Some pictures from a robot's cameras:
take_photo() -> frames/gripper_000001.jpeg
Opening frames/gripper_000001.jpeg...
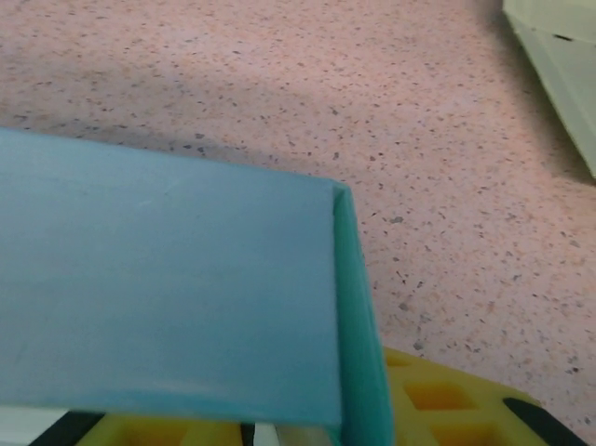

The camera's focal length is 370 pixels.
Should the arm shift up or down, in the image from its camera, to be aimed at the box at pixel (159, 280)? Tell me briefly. Up in the wrist-cam view.
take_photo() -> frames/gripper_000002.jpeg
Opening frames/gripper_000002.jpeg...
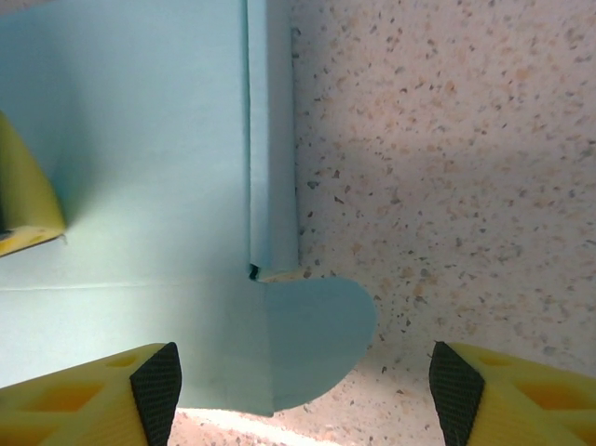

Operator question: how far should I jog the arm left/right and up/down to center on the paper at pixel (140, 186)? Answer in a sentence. Shift 51 mm to the left and 33 mm up.
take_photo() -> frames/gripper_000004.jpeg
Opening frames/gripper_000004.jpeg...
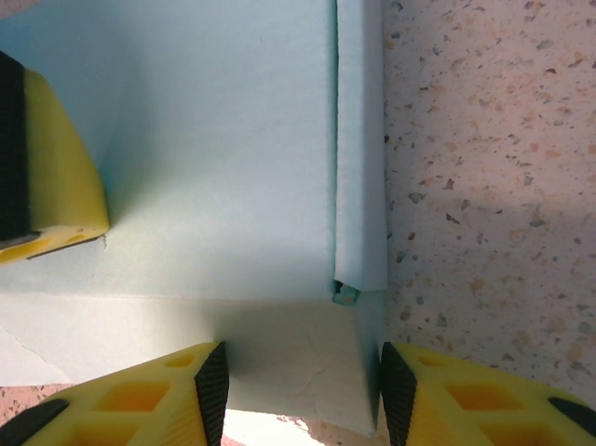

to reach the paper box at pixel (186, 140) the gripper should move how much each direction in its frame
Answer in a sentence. That's 31 mm to the left, 50 mm up and 28 mm forward.
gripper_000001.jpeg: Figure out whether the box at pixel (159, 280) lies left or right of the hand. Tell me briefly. Left, that's it.
